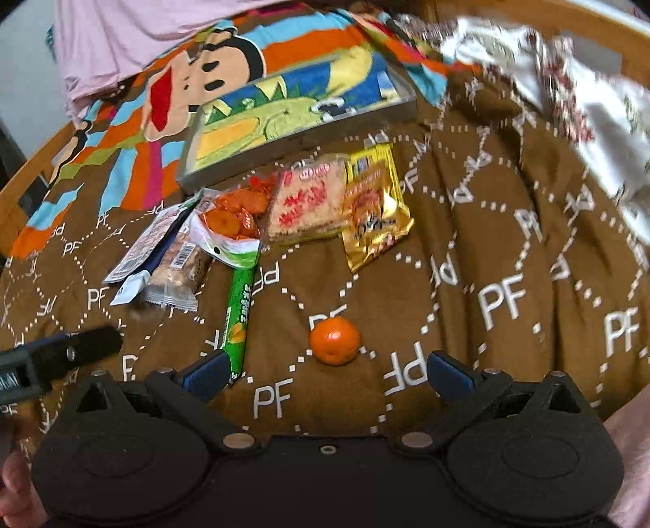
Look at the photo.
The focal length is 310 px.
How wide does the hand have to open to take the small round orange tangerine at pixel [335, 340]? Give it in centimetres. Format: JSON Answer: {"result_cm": 3.4}
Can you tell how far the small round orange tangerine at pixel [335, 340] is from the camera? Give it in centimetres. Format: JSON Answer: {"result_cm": 19.3}
